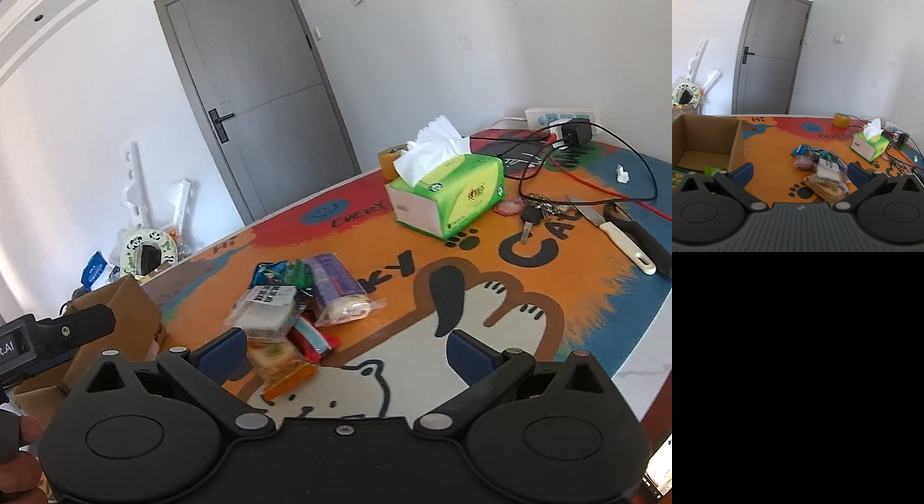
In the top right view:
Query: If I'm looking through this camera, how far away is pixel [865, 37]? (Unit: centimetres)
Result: 88.5
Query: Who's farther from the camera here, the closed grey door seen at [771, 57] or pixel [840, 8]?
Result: closed grey door seen at [771, 57]
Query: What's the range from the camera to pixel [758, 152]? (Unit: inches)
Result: 14.2
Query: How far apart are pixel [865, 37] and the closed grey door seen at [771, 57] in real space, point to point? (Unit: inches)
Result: 48.8
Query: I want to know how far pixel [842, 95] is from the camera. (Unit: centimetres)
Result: 117.8
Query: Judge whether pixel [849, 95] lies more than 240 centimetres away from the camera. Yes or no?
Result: No.
